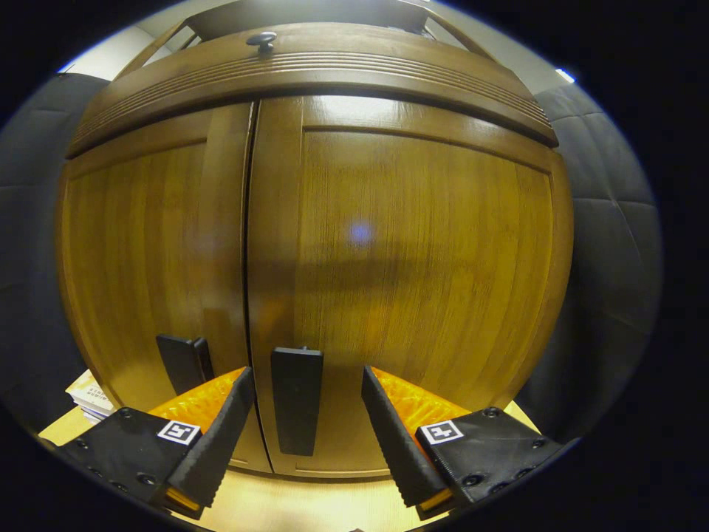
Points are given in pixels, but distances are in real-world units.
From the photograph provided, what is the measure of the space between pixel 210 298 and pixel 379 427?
14.5 cm

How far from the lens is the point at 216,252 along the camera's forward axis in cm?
13.9

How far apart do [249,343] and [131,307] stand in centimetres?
12.1

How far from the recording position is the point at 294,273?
0.473 feet

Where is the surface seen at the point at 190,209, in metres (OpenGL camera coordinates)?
(-0.111, 0.046, -0.131)

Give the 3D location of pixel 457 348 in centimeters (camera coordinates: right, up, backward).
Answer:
(8.6, -7.3, -16.9)

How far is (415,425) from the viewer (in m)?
0.076

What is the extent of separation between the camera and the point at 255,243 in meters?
0.138

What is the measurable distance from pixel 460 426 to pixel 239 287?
15.5cm

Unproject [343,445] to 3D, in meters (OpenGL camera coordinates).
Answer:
(0.002, -0.214, -0.185)

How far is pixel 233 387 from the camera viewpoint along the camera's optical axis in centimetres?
10.3

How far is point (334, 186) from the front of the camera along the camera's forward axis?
136mm

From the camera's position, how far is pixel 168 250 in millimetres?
134

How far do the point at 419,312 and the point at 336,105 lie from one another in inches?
6.69

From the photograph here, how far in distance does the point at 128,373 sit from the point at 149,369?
0.052m

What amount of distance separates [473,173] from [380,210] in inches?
3.17

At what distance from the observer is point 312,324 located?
0.152 meters

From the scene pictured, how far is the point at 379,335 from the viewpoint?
158 mm
